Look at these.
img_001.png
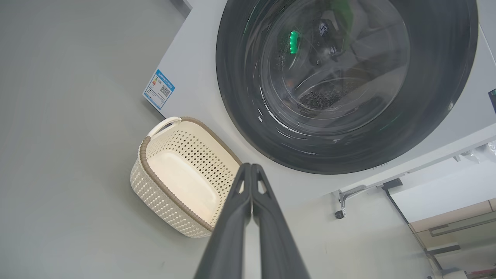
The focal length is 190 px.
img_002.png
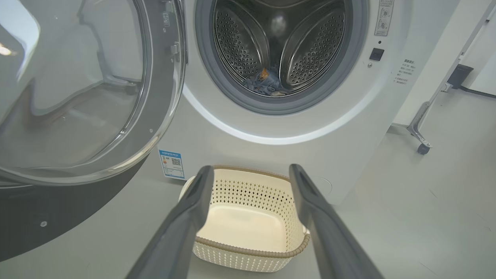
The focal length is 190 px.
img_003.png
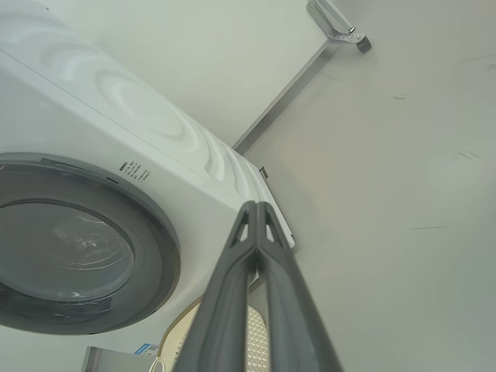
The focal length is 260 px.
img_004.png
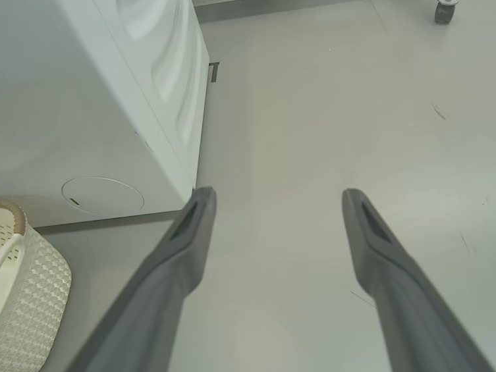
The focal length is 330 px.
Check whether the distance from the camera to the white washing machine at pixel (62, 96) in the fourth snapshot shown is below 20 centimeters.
no

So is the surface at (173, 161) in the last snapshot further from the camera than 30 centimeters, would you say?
yes

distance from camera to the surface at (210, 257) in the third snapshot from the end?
Close to 39.2 centimeters.

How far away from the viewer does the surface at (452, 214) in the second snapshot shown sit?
Depth: 60.9 centimeters.

